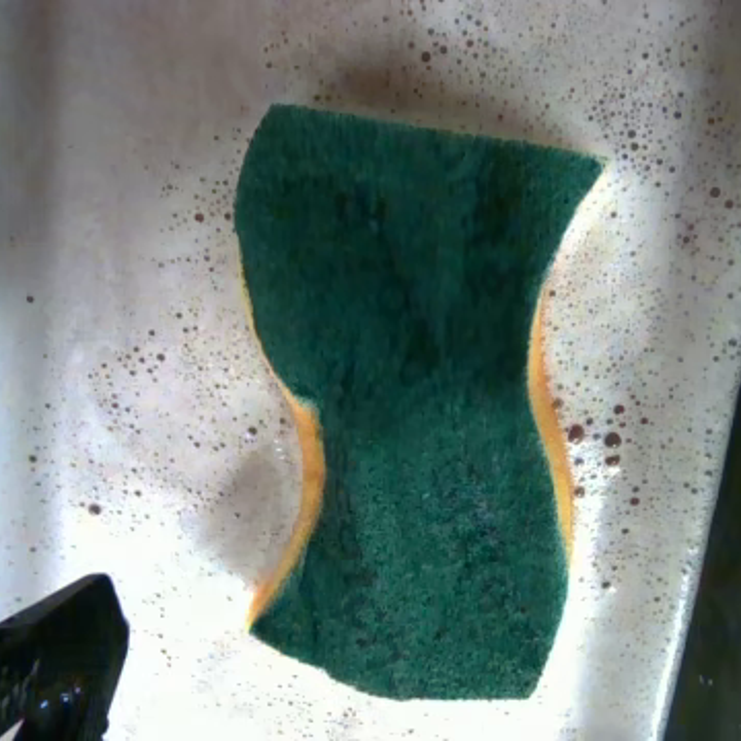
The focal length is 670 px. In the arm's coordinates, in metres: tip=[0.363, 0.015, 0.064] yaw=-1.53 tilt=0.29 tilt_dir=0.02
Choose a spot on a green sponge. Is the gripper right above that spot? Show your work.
Green sponge: at (412, 412)
Going straight down, the gripper lands at: (450, 514)
Error right in the image ≈ -0.007 m
Error up in the image ≈ 0.020 m
Image right, in the arm's axes = (cos(yaw), sin(yaw)) = (cos(-1.53), sin(-1.53)) = (0.041, -0.999)
Image up, in the arm's axes = (-sin(yaw), cos(yaw)) = (0.999, 0.041)
Move = error right × image right + error up × image up = -0.007 × (0.041, -0.999) + 0.020 × (0.999, 0.041) = (0.020, 0.008) m
New position = tip + move = (0.363, 0.015) + (0.020, 0.008) = (0.383, 0.023) m
Distance to move = √(0.020² + 0.008²) = 0.022 m
Lined up (within 0.02 m)? 0.022 ≥ 0.02, so no
